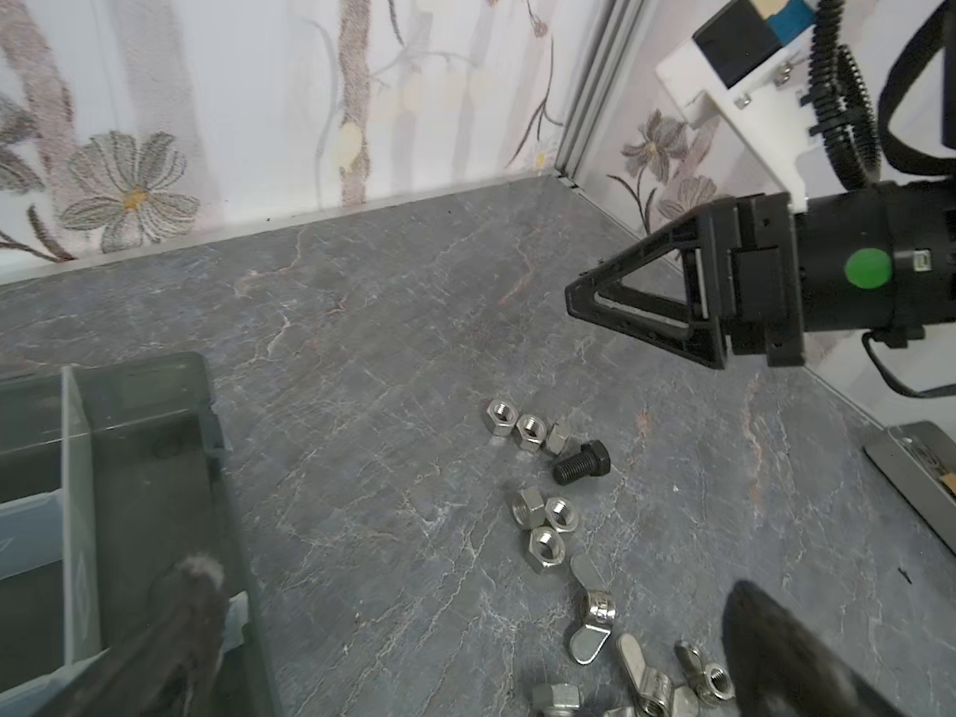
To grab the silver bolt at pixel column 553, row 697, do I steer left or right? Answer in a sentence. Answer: Relative to the end effector, the silver bolt at pixel column 553, row 697 falls on the right.
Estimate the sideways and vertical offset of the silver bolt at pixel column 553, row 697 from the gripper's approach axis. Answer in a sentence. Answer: The in-plane displacement from the gripper axis to the silver bolt at pixel column 553, row 697 amounts to 0.042 m to the right and 0.184 m down.
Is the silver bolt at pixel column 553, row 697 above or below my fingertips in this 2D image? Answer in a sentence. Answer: In the 2D image, the silver bolt at pixel column 553, row 697 is below the fingertips.
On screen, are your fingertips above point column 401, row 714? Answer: Yes.
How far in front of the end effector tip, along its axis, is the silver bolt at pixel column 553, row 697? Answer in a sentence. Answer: Along the gripper's pointing direction, the silver bolt at pixel column 553, row 697 lies ahead of the fingertips by 0.079 m.
